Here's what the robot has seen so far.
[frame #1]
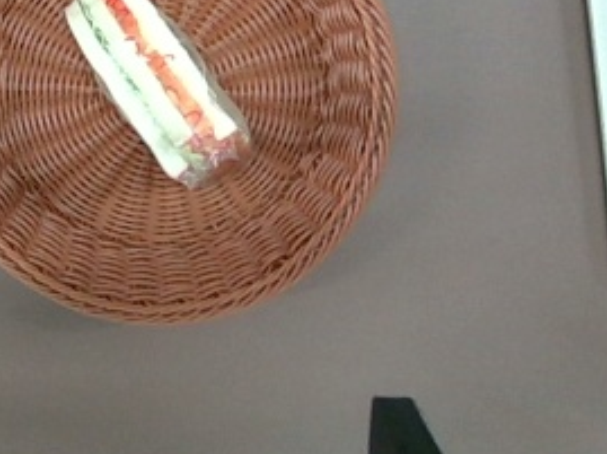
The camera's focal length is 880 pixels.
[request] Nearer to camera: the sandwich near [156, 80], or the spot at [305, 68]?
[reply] The sandwich near [156, 80]
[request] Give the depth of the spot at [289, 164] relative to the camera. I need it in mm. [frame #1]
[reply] 592 mm
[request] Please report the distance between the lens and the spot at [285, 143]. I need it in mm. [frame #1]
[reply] 589 mm
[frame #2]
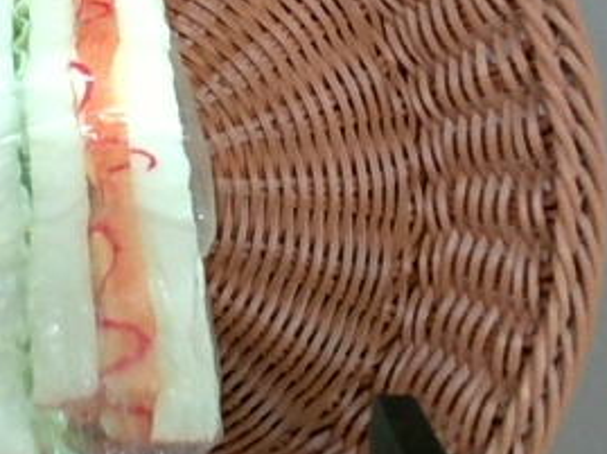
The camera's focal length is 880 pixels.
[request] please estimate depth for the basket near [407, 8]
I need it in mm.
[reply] 266 mm
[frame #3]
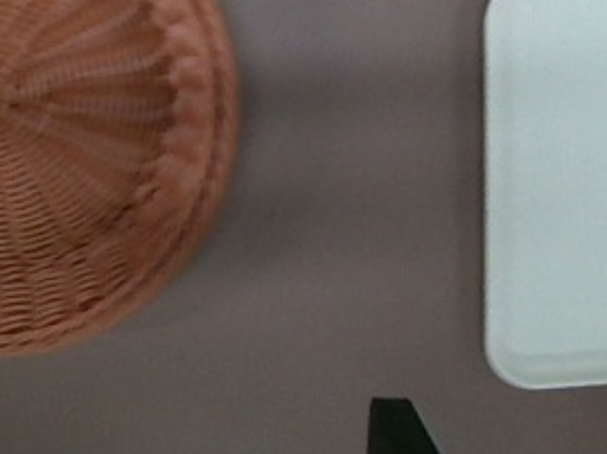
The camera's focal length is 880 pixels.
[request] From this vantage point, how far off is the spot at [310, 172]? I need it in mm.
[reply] 536 mm
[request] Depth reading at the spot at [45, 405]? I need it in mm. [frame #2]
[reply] 161 mm
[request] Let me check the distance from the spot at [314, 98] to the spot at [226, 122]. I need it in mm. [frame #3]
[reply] 79 mm
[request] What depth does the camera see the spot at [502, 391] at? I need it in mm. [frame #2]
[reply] 261 mm
